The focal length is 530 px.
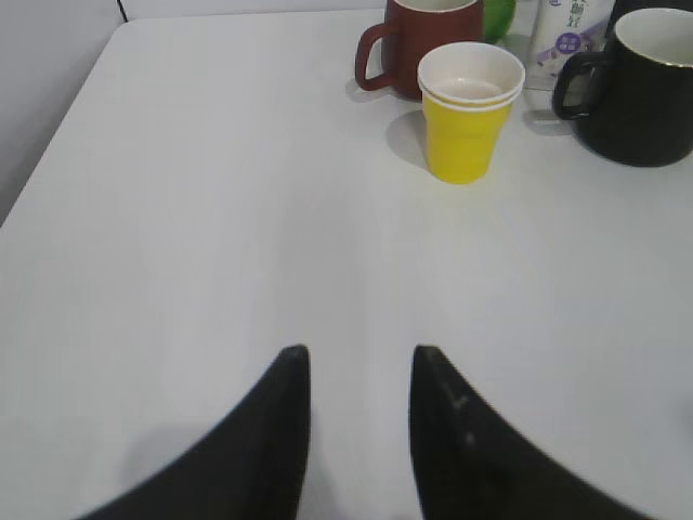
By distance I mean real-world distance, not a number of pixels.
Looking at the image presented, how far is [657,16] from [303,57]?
31.1 cm

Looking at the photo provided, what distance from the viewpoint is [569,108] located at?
41.9cm

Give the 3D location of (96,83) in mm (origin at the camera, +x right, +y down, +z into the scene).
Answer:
(-245, -155, 527)

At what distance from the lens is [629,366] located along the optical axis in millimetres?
302

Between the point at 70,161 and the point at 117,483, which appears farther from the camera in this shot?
the point at 70,161

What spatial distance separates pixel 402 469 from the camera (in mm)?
271

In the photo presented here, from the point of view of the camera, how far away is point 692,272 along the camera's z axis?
344 millimetres

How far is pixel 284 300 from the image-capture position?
0.344 metres

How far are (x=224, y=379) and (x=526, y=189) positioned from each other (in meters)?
0.256

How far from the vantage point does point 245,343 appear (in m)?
0.324

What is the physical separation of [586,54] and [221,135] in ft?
0.968

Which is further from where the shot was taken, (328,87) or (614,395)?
(328,87)

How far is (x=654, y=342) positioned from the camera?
0.311m

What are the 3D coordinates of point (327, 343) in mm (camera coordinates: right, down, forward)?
(-11, 61, 321)

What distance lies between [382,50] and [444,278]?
238 millimetres

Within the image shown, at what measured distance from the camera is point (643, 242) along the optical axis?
36.3cm

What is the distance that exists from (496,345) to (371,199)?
0.145m

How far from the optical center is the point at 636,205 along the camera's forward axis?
0.386 metres

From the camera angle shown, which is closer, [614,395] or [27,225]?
[614,395]

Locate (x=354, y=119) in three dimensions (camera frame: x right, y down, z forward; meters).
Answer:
(0.007, -0.108, 0.471)

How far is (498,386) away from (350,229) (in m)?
0.148
